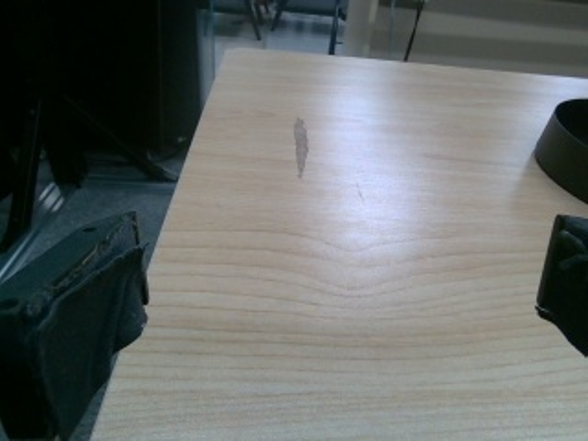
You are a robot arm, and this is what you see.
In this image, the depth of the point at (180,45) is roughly 124.3 centimeters.
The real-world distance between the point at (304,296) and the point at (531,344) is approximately 10.6 centimeters.
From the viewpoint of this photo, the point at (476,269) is 21.5 centimeters away.
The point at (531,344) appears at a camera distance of 17.8 centimeters.
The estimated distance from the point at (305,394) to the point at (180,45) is 130.1 centimeters.
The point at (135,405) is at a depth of 14.3 centimeters.
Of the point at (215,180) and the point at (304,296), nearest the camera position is the point at (304,296).
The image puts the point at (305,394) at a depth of 15.1 centimeters.
